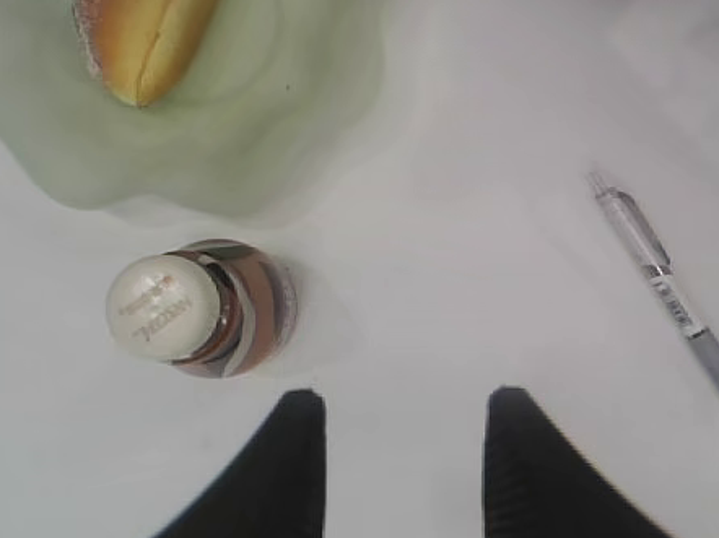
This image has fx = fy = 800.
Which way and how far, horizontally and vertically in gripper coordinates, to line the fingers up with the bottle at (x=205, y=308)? Left: 5.9 centimeters and down: 3.5 centimeters
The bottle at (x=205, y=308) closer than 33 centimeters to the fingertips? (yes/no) Yes
